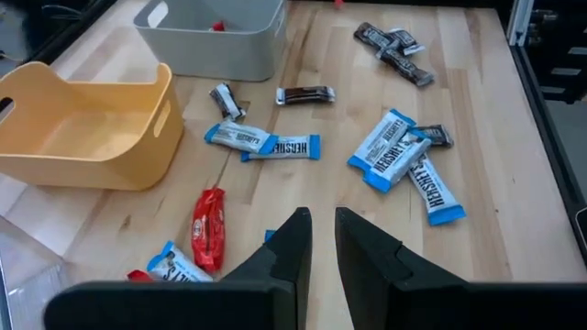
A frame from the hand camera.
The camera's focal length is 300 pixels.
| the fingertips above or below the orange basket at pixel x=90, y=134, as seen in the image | below |
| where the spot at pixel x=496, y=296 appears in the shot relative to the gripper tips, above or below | below |
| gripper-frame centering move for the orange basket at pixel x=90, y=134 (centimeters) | left by 28.1; down by 3.5 |
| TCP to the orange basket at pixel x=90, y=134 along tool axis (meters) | 0.281 |
